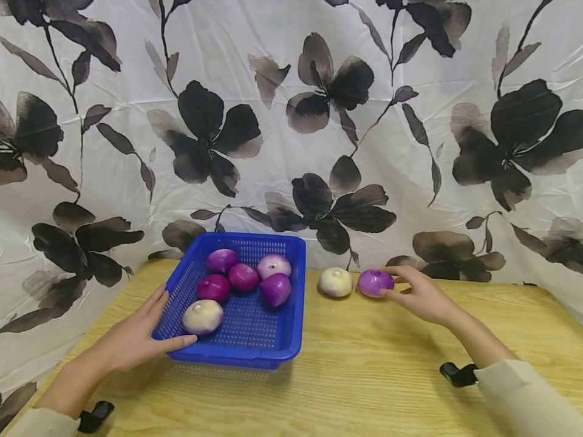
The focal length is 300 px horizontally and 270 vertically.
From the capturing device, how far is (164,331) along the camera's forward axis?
0.516m

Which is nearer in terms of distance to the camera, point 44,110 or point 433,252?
point 44,110

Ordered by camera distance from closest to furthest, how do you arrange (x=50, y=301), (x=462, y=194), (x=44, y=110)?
1. (x=44, y=110)
2. (x=50, y=301)
3. (x=462, y=194)

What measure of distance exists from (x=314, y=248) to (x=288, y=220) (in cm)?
11.2

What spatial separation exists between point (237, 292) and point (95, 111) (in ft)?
1.569

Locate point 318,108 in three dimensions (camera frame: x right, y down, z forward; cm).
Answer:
(5.0, -23.0, 55.5)

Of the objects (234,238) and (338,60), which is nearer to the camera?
(338,60)

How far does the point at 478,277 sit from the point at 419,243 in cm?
19.3

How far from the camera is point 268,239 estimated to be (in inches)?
29.51

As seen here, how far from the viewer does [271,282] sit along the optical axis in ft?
1.992

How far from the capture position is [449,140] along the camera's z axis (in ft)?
1.917

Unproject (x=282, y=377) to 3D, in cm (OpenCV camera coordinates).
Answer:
(-1.6, 30.7, 51.4)

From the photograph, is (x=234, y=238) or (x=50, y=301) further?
(x=234, y=238)

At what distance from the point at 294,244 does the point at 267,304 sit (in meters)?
0.171

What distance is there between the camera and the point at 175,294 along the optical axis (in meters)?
0.568

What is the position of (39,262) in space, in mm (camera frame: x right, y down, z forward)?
(-403, 80, 450)

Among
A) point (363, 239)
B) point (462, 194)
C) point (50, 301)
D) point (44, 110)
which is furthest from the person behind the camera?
point (363, 239)

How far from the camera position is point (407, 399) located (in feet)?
1.595

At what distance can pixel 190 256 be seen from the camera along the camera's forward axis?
0.649m

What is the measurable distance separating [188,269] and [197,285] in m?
0.053

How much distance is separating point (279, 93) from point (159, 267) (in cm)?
58.0

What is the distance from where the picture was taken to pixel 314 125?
0.571 meters

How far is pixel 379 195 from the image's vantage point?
2.106 feet
